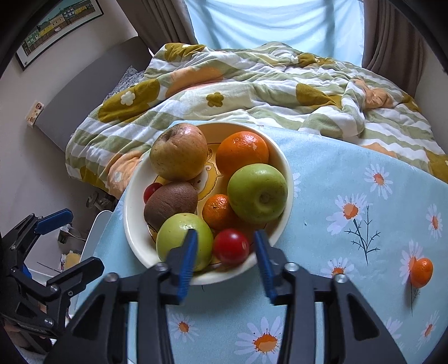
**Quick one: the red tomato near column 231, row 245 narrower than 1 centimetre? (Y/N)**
N

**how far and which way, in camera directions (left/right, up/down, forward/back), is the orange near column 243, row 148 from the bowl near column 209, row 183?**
3.7 centimetres to the right, then 3.3 centimetres up, then 4.5 centimetres back

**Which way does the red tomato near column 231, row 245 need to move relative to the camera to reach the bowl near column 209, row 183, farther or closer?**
farther

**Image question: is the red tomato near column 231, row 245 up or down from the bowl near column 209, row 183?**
down

